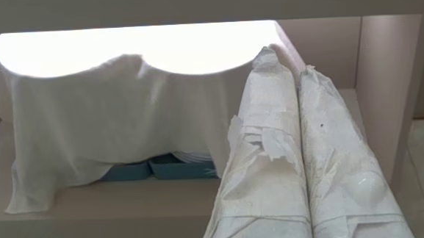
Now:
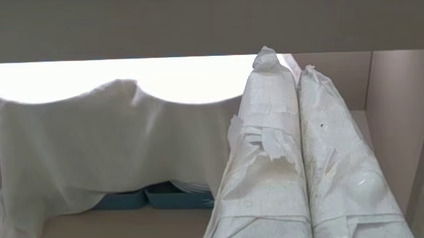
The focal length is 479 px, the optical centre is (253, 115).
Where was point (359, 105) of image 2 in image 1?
[350, 83]
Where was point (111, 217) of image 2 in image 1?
[117, 187]
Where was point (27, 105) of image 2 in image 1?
[40, 79]
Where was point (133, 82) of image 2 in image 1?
[139, 57]
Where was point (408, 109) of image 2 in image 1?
[392, 76]
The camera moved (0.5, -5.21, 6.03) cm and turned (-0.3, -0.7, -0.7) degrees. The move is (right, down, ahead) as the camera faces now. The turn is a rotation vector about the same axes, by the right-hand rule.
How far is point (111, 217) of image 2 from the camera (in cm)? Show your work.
Match in image 1: (117, 187)
Lens distortion: small
Corrected for the turn = (117, 187) rotated by (0.3, 0.7, 0.7) degrees = (123, 183)
Shift in y = 183 - 217 = -34 px
Pixels from centre = 183 - 115 = 68 px
Depth = (focal length * move down - pixels from centre * move ahead) / shift = (479 * (-5.21) - 68 * 6.03) / (-34) = (-2495.59 - 410.04) / (-34) = -2905.63 / (-34) = 85.5 cm
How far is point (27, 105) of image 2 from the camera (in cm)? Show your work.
Match in image 1: (40, 79)
Lens distortion: small
Corrected for the turn = (40, 79) rotated by (0.3, 0.7, 0.7) degrees = (47, 74)
Shift in y = 74 - 105 = -31 px
Pixels from centre = 74 - 115 = -41 px
Depth = (focal length * move down - pixels from centre * move ahead) / shift = (479 * (-5.21) - (-41) * 6.03) / (-31) = (-2495.59 - (-247.23)) / (-31) = -2248.36 / (-31) = 72.5 cm
